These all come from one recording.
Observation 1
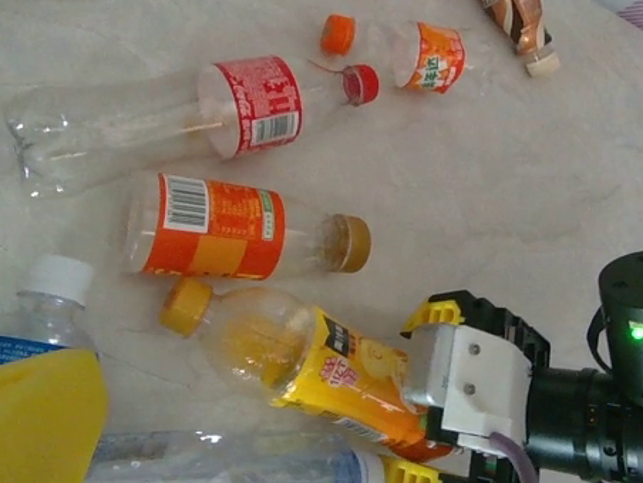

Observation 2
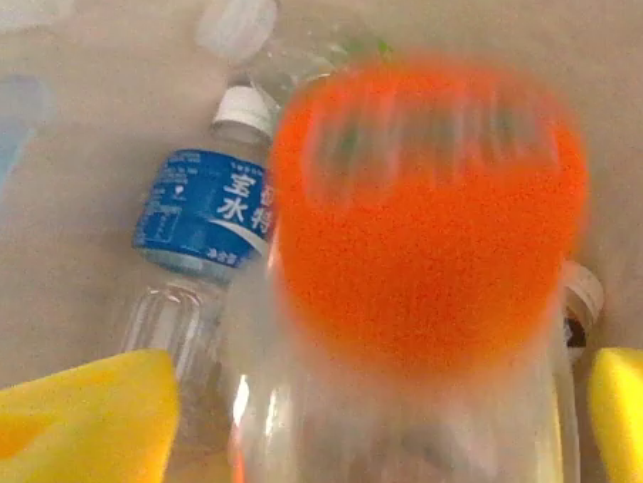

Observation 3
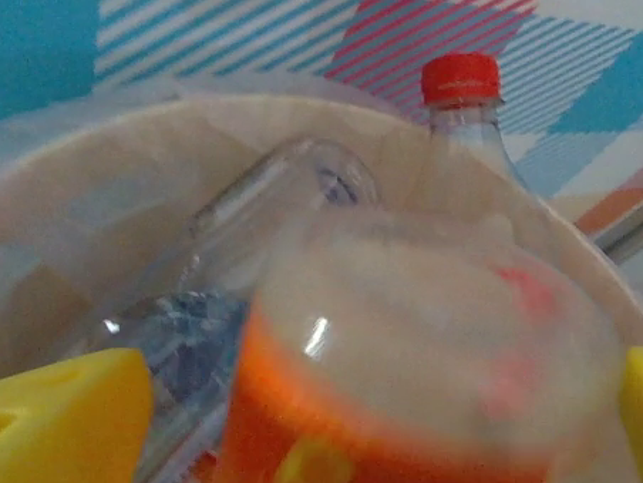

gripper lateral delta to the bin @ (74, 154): left by 0.088 m
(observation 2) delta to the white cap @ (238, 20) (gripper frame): left by 0.060 m; up by 0.024 m; forward by 0.171 m
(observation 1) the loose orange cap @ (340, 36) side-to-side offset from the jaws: left by 0.030 m
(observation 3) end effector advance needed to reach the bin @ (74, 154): 0.077 m
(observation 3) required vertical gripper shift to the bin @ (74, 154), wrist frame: up by 0.006 m
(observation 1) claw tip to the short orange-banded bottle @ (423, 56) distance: 0.379 m
